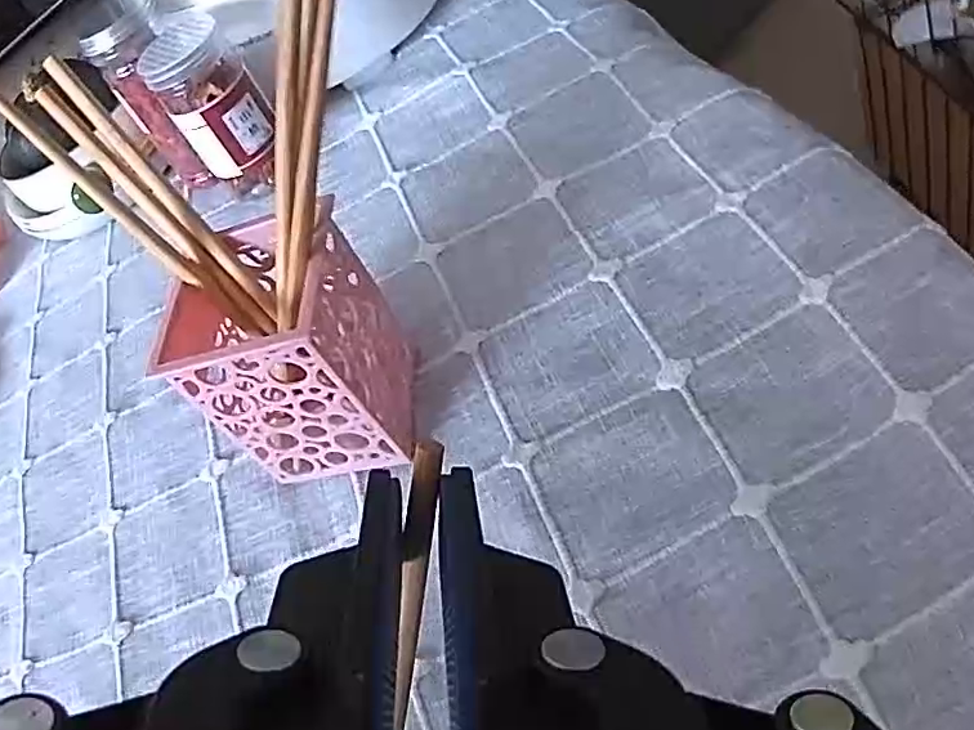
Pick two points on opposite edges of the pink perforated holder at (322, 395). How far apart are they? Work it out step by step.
Real size ≈ 9.4 cm
Edges: (209, 415), (393, 314)
Size in the image = √((393 - 209)² + (415 - 314)²) = 210 px
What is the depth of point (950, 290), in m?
0.277
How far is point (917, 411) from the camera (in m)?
0.255
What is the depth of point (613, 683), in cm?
7.3
